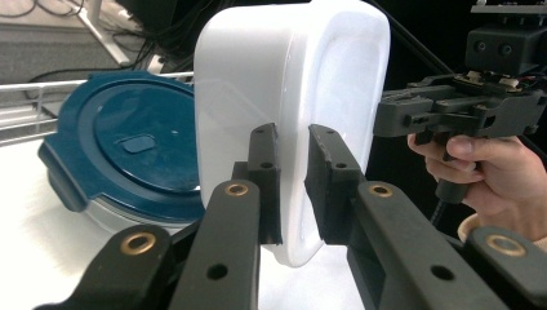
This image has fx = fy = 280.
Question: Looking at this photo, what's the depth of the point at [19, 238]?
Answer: 33 cm

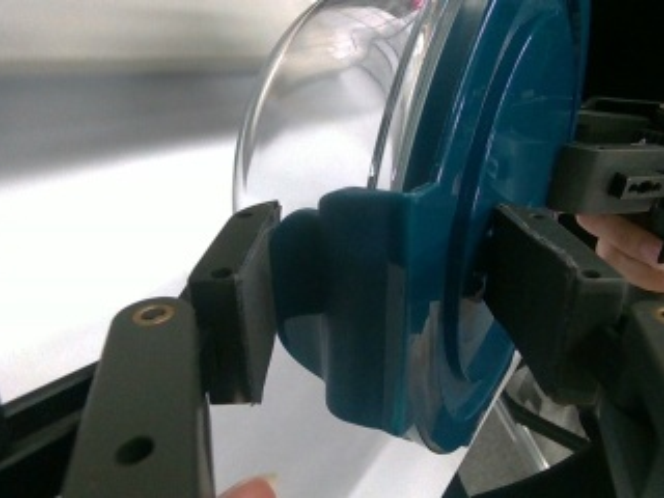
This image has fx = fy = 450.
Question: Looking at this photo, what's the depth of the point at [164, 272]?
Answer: 22 cm

